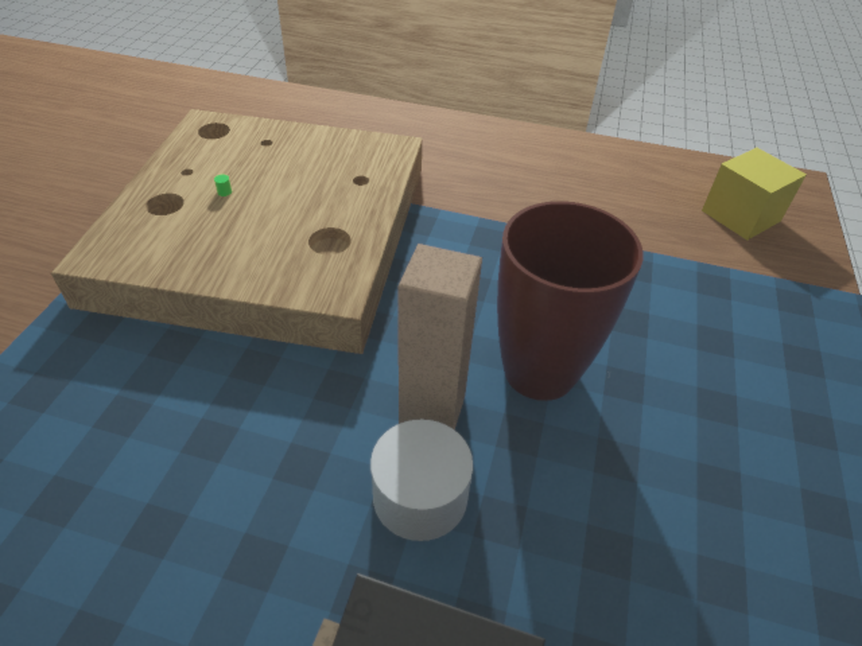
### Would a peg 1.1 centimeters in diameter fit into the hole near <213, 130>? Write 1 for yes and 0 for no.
1

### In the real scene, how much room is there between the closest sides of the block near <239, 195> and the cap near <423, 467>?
6.5 centimeters

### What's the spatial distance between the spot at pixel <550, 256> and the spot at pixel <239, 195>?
18.9 centimeters

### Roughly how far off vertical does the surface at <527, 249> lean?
3 deg

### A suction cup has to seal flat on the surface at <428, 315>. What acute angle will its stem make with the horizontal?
0 deg

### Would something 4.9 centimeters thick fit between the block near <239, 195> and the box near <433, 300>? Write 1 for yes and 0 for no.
0

